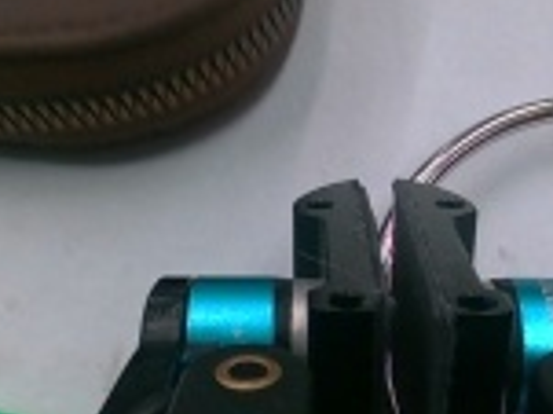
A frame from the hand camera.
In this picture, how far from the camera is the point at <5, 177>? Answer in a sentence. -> Looking through the camera, the point at <5, 177> is about 5.1 in away.
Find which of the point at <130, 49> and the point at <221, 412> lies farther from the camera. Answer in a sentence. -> Given the point at <130, 49> and the point at <221, 412>, the farther one from the lens is the point at <130, 49>.
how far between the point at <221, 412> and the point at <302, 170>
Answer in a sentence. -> The vector from the point at <221, 412> to the point at <302, 170> has a length of 2.8 in.
